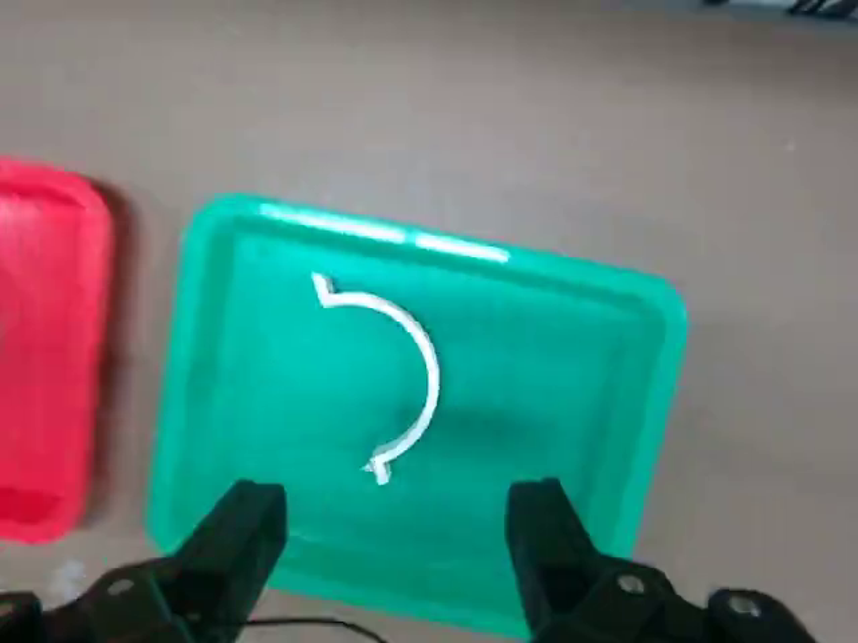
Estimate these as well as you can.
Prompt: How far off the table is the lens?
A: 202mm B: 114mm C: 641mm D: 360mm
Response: D: 360mm

